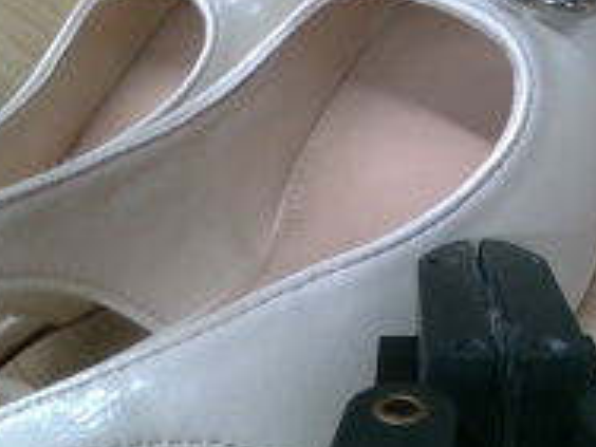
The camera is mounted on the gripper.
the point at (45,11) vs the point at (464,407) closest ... The point at (464,407)
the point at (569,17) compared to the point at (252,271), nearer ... The point at (569,17)
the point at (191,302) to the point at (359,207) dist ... 4 cm
